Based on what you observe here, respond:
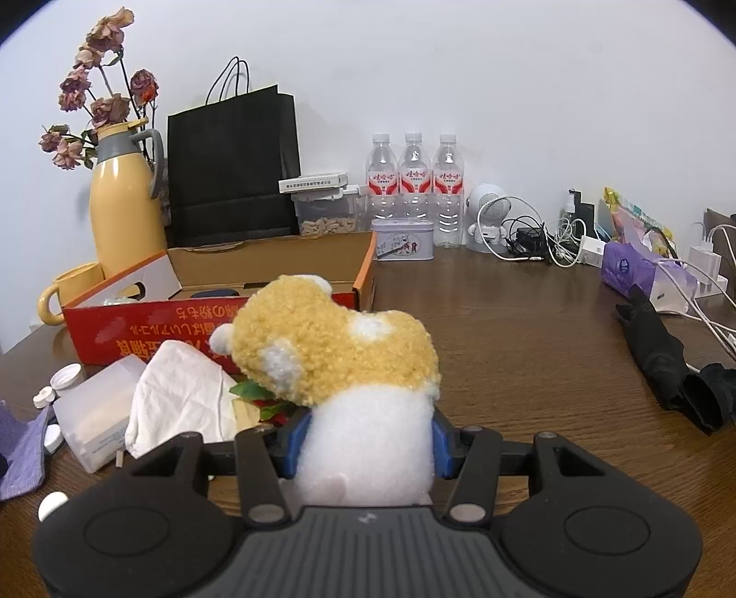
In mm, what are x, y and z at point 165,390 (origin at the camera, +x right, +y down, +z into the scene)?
(-130, 38, 191)

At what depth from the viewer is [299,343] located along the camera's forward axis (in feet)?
0.43

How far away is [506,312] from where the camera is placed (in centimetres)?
36.9

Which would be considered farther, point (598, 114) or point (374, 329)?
point (598, 114)

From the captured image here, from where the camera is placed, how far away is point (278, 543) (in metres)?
0.05

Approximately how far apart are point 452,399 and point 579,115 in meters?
0.71

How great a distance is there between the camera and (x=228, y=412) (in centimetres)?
20.5

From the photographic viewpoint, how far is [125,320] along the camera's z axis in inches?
10.03

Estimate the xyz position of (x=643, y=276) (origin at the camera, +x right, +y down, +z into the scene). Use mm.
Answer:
(368, -74, 342)

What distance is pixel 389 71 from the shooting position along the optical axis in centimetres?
53.2

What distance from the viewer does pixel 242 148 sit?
51.9cm

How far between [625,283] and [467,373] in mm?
333

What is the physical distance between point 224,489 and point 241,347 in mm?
92

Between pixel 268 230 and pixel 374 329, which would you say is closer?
pixel 374 329

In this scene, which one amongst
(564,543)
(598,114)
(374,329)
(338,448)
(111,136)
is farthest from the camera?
(598,114)

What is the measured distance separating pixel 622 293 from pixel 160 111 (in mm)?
994

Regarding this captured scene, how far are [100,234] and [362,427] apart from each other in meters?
0.60

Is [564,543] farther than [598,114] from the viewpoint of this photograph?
No

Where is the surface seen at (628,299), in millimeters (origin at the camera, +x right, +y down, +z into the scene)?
(381, -48, 393)

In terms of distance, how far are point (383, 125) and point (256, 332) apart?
2.011ft

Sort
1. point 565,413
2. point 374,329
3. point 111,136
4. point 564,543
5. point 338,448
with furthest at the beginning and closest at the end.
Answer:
point 111,136 > point 565,413 > point 374,329 > point 338,448 > point 564,543

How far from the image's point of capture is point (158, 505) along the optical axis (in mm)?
51

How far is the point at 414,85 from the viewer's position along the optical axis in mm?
543
